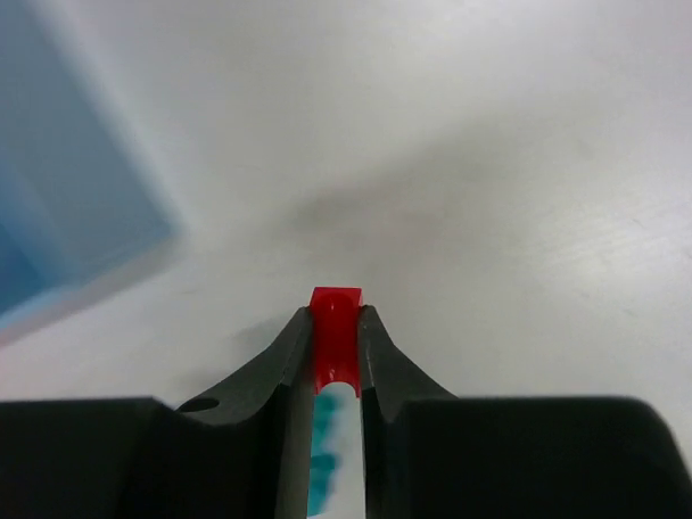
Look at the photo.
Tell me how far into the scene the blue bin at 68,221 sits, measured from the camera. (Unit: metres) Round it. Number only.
0.18

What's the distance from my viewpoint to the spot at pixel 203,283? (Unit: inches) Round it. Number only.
9

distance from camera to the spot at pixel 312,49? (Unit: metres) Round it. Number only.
0.17

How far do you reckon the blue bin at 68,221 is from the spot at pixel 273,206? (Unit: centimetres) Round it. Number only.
8

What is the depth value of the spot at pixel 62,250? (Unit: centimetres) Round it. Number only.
23

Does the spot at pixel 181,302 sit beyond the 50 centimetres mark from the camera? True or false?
false

